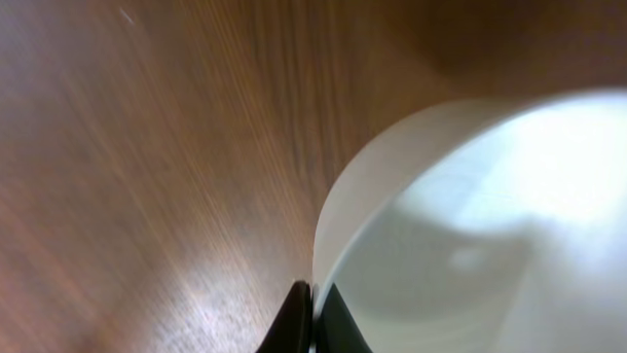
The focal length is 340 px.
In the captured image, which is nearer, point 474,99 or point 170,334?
point 474,99

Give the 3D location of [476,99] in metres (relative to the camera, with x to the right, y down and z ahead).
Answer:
(0.094, -0.044, 0.190)

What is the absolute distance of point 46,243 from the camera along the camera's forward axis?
8.56 inches

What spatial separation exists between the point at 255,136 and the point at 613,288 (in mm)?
178

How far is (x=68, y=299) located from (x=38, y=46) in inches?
6.67

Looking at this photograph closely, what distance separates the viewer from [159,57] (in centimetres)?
17.7

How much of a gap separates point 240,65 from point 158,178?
85mm

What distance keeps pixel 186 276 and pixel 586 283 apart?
0.224 meters

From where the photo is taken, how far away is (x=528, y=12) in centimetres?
17.6

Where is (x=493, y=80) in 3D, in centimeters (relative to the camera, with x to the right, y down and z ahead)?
(10.3, -5.5, 18.9)

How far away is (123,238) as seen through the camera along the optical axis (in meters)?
0.218

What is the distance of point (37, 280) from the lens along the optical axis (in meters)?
0.228

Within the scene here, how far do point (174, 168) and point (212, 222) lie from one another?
4.2cm

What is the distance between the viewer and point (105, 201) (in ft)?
0.681

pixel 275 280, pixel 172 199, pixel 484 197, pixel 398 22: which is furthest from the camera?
pixel 275 280

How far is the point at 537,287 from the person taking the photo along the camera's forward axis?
140 millimetres

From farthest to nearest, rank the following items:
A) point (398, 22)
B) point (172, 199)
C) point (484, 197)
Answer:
point (172, 199)
point (398, 22)
point (484, 197)

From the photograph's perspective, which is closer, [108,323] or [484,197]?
[484,197]

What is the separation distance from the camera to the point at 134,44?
0.572ft

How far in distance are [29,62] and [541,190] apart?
0.254 meters

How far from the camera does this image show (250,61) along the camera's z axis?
0.180 metres

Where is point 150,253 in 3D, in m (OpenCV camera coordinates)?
(-0.109, 0.052, 0.224)

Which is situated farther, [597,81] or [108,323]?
[108,323]
